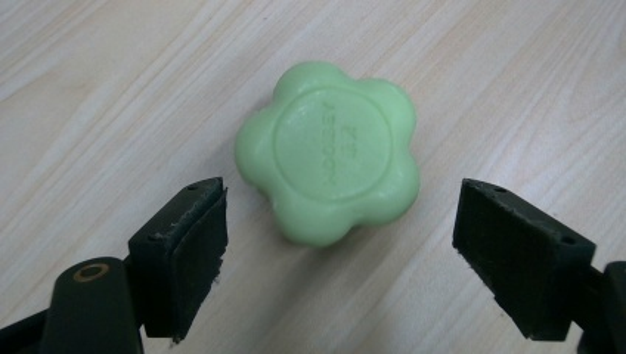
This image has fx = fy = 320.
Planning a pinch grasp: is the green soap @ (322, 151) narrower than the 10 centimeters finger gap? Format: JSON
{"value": true}
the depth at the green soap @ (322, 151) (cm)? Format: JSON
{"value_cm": 10.2}
